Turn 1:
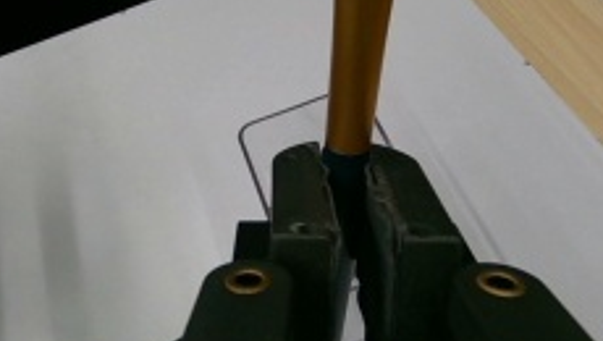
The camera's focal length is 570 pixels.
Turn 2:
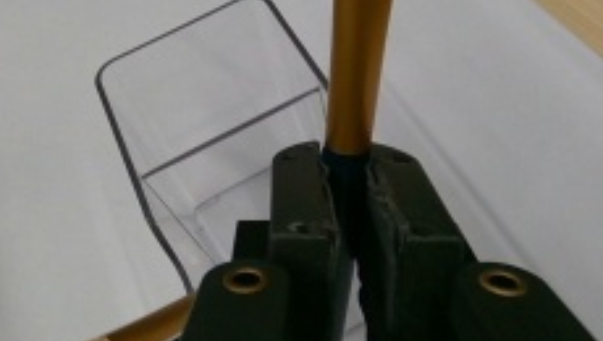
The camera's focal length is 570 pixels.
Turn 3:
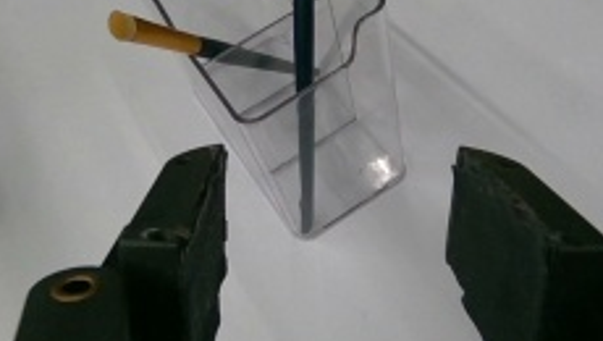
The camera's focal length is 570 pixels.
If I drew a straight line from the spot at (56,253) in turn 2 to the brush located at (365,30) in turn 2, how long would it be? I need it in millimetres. 226 mm
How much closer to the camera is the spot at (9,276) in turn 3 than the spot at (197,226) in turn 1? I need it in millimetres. 75 mm
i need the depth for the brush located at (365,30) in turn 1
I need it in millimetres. 82 mm
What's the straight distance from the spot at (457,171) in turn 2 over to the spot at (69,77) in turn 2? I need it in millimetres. 216 mm
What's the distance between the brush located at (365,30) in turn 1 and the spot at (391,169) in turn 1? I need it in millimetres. 25 mm
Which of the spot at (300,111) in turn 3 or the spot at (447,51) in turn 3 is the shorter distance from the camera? The spot at (300,111) in turn 3
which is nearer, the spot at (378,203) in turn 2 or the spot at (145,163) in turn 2 The spot at (378,203) in turn 2
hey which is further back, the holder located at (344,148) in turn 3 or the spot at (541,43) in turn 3 The spot at (541,43) in turn 3
